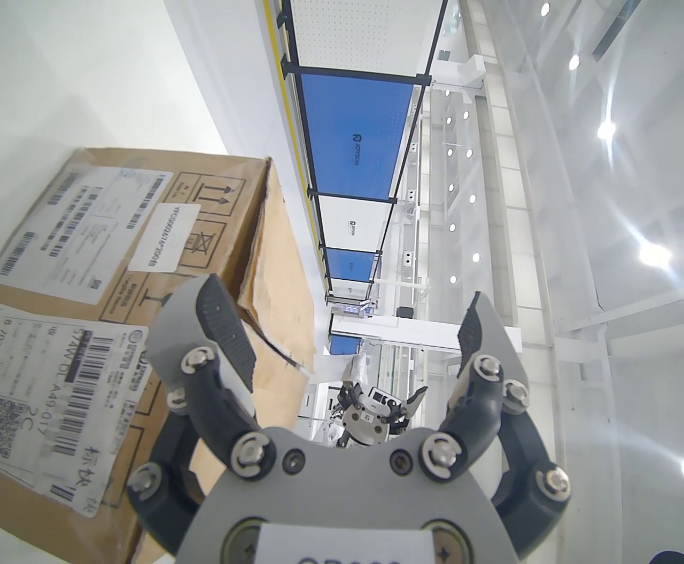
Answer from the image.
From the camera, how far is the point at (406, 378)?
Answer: approximately 716 centimeters
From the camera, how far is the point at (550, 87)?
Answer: approximately 433 centimeters
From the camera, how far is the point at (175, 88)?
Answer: approximately 27 centimeters
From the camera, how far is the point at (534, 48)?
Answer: approximately 458 centimeters
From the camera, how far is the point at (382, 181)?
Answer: approximately 293 centimeters
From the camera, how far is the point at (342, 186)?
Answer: approximately 308 centimeters
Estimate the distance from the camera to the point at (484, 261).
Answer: approximately 570 centimeters
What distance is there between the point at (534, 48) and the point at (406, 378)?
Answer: approximately 808 centimeters
